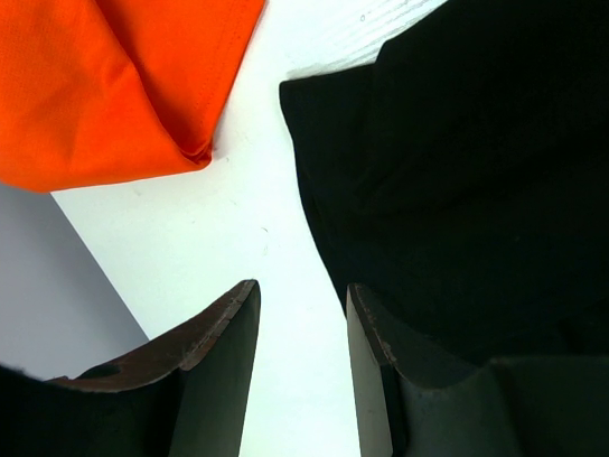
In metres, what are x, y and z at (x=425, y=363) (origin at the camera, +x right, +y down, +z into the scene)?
(0.022, 0.024, 0.076)

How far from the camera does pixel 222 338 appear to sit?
0.314ft

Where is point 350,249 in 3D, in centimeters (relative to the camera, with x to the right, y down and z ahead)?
(2.9, 1.3, 27.2)

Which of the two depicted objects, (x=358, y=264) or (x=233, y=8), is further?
(x=358, y=264)

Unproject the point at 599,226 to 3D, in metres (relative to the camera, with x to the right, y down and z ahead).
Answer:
(0.145, -0.001, 0.208)

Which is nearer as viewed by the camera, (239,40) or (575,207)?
(575,207)

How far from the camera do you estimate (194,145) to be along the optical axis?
0.899 ft

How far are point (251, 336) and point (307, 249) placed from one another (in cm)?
16.3

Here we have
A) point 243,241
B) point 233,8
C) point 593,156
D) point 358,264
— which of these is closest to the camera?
point 593,156

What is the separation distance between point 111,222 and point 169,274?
0.066 metres

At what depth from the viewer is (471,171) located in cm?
22.3

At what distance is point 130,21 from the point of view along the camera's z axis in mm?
240

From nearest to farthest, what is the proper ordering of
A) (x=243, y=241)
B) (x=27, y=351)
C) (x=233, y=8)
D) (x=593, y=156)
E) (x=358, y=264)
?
(x=593, y=156)
(x=233, y=8)
(x=358, y=264)
(x=243, y=241)
(x=27, y=351)

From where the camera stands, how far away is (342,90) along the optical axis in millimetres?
231

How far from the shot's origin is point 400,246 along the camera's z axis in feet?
0.836

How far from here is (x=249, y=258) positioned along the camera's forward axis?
0.327 meters

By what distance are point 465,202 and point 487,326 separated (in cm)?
7.9

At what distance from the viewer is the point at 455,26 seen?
0.194m

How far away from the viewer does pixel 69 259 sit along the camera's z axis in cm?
41.5

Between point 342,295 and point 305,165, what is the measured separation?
0.316ft

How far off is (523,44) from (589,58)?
1.10 inches

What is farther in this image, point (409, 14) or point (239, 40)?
point (239, 40)

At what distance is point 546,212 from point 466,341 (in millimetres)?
94
